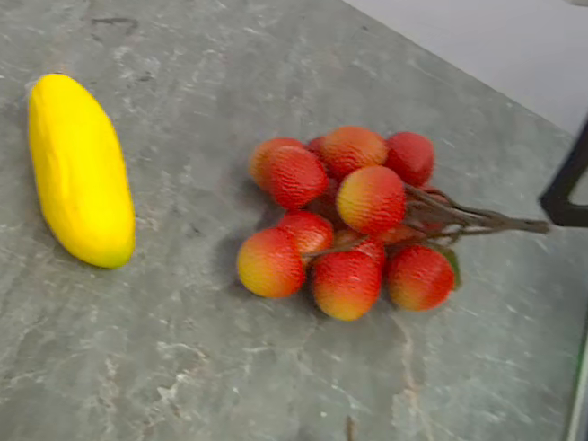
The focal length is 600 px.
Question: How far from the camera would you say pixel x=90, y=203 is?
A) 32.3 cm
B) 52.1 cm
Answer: A

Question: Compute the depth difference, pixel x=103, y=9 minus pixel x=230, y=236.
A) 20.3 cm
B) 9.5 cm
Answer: B

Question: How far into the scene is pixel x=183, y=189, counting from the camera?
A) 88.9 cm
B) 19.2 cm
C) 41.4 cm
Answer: C

